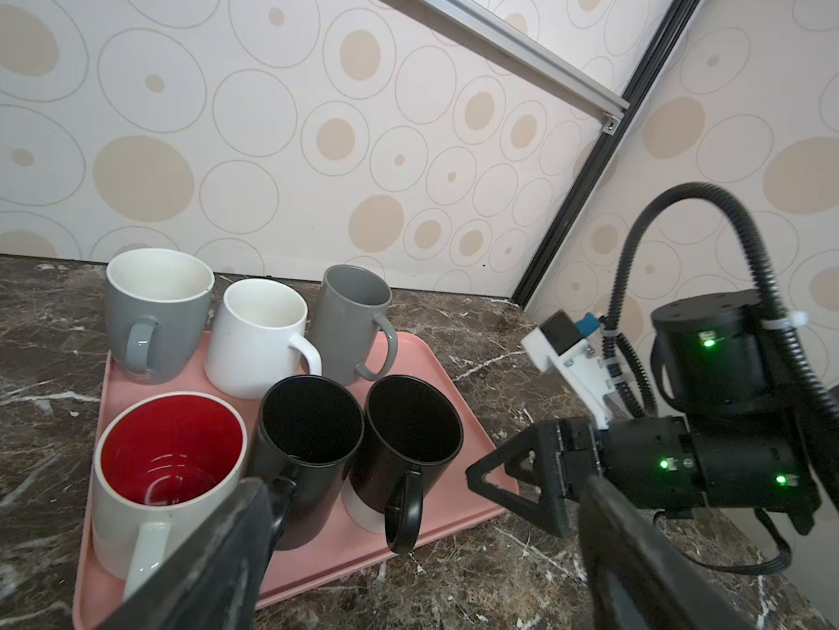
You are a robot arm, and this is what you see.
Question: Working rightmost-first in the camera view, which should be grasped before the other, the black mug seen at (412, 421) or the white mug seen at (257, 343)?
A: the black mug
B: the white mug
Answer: A

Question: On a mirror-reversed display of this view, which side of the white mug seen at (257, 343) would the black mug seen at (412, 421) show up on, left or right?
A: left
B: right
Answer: A

